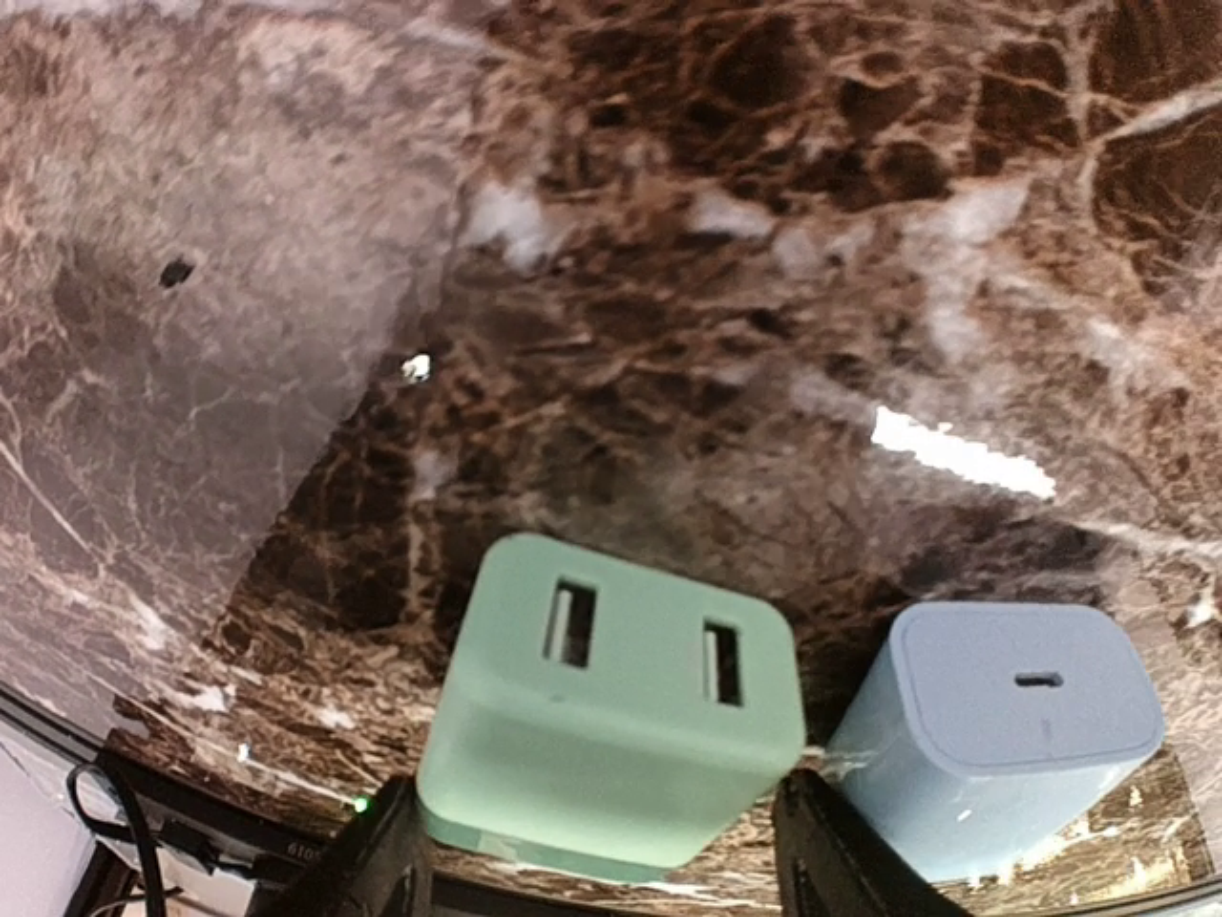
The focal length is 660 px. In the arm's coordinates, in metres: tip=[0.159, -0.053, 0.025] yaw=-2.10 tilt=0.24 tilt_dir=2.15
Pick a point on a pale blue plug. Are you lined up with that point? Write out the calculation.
Pale blue plug: at (993, 738)
Where the gripper would land: (610, 808)
Gap right in the image ≈ 0.048 m
Gap up in the image ≈ 0.031 m
Image right, in the arm's axes = (cos(yaw), sin(yaw)) = (cos(-2.10), sin(-2.10)) = (-0.505, -0.863)
Image up, in the arm's axes = (-sin(yaw), cos(yaw)) = (0.863, -0.505)
Move = gap right × image right + gap up × image up = 0.048 × (-0.505, -0.863) + 0.031 × (0.863, -0.505) = (0.003, -0.057) m
New position = tip + move = (0.159, -0.053) + (0.003, -0.057) = (0.162, -0.110) m
Distance to move = √(0.003² + (-0.057)²) = 0.057 m
Lined up (within 0.02 m)? 0.057 ≥ 0.02, so no
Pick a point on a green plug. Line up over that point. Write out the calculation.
Green plug: at (608, 707)
Where the gripper would land: (610, 808)
Gap right in the image ≈ 0.000 m
Gap up in the image ≈ 0.041 m
Image right, in the arm's axes = (cos(yaw), sin(yaw)) = (cos(-2.10), sin(-2.10)) = (-0.505, -0.863)
Image up, in the arm's axes = (-sin(yaw), cos(yaw)) = (0.863, -0.505)
Move = gap right × image right + gap up × image up = 0.000 × (-0.505, -0.863) + 0.041 × (0.863, -0.505) = (0.035, -0.021) m
New position = tip + move = (0.159, -0.053) + (0.035, -0.021) = (0.194, -0.074) m
Distance to move = √(0.035² + (-0.021)²) = 0.041 m
Lined up to begin with (within 0.02 m)? 0.041 ≥ 0.02, so no
